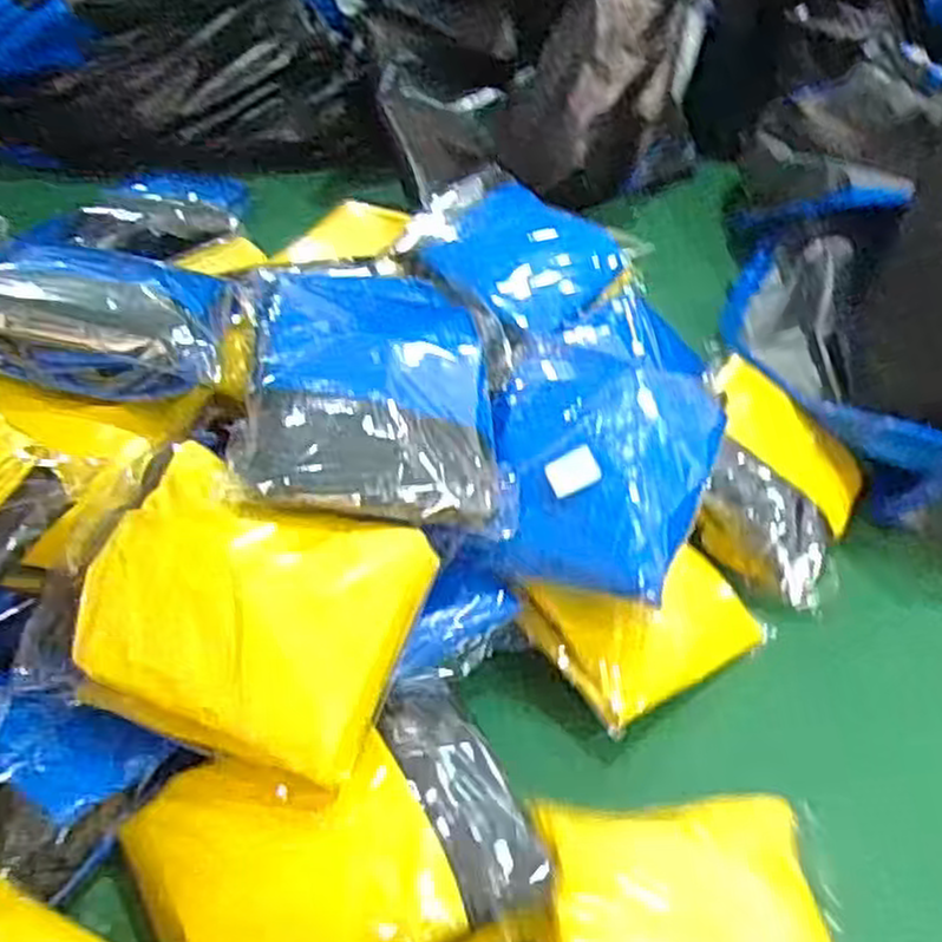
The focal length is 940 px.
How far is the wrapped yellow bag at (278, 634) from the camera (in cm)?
67.9
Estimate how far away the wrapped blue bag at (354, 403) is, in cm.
83.1
